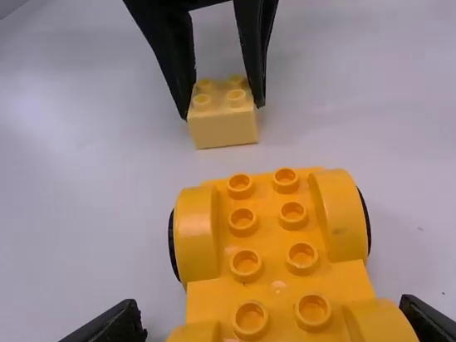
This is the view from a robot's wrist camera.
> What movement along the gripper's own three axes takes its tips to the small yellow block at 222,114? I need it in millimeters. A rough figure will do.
left by 22, up by 41, forward by 84
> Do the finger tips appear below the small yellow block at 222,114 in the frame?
yes
